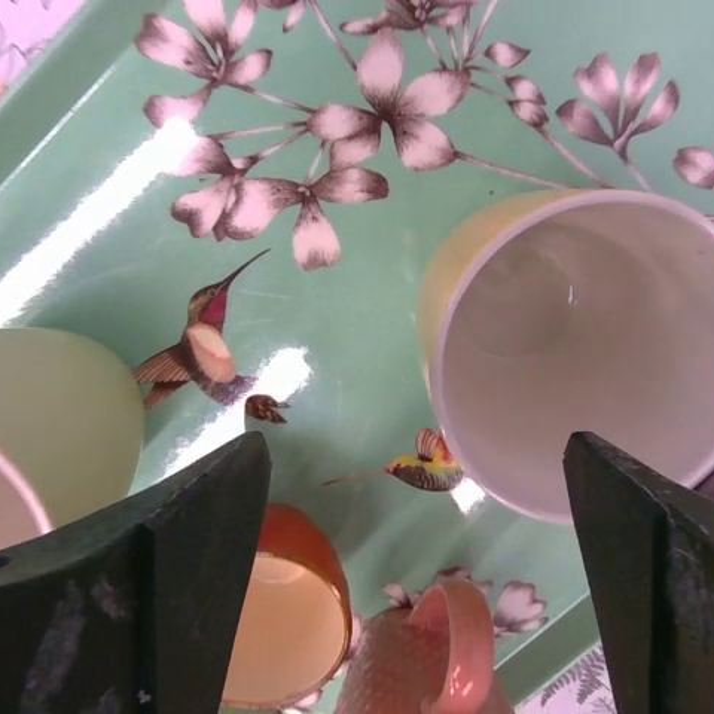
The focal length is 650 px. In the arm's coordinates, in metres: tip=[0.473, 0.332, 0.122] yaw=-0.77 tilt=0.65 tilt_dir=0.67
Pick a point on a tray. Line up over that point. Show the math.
Tray: pixel (34, 238)
Where the gripper would land: (391, 349)
Gap right in the image ≈ -0.127 m
Gap up in the image ≈ 0.044 m
Image right, in the arm's axes = (cos(yaw), sin(yaw)) = (cos(-0.77), sin(-0.77)) = (0.718, -0.696)
Image up, in the arm's axes = (-sin(yaw), cos(yaw)) = (0.696, 0.718)
Move = gap right · image right + gap up · image up = -0.127 · (0.718, -0.696) + 0.044 · (0.696, 0.718) = (-0.061, 0.120) m
Target = tip + move = (0.473, 0.332) + (-0.061, 0.120) = (0.412, 0.452) m
Distance to move = √((-0.061)² + 0.120²) = 0.135 m
Lined up before the move (within 0.02 m)? 0.135 ≥ 0.02, so no
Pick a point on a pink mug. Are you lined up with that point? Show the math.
Pink mug: pixel (420, 668)
Where the gripper would land: (391, 349)
Gap right in the image ≈ 0.005 m
Gap up in the image ≈ -0.106 m
Image right, in the arm's axes = (cos(yaw), sin(yaw)) = (cos(-0.77), sin(-0.77)) = (0.718, -0.696)
Image up, in the arm's axes = (-sin(yaw), cos(yaw)) = (0.696, 0.718)
Move = gap right · image right + gap up · image up = 0.005 · (0.718, -0.696) + (-0.106) · (0.696, 0.718) = (-0.070, -0.080) m
Target = tip + move = (0.473, 0.332) + (-0.070, -0.080) = (0.403, 0.252) m
Distance to move = √((-0.070)² + (-0.080)²) = 0.106 m
Lined up (within 0.02 m)? 0.106 ≥ 0.02, so no
